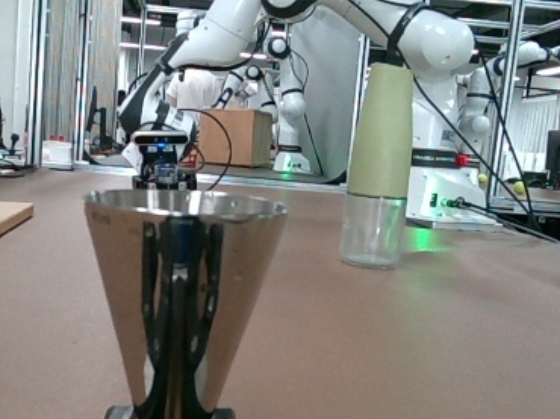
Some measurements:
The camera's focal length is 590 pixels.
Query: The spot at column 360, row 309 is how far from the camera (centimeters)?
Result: approx. 50.2 cm
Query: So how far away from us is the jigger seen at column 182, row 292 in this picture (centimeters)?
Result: approx. 11.2 cm
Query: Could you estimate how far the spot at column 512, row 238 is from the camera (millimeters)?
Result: approx. 1139 mm
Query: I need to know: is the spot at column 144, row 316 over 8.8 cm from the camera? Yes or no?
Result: yes
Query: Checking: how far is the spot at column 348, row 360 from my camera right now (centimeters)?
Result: approx. 37.4 cm
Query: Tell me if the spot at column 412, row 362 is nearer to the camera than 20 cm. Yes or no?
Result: no
